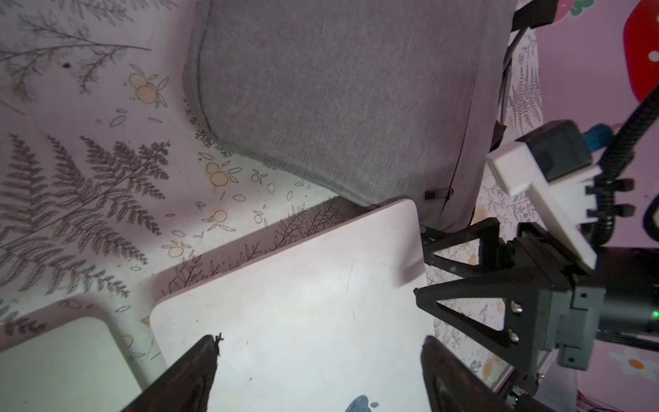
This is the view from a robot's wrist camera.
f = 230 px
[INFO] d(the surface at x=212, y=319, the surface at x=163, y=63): 15.2 cm
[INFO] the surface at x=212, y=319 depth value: 14.9 cm
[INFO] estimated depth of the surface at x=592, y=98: 38.6 cm
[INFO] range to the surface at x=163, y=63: 14.0 cm
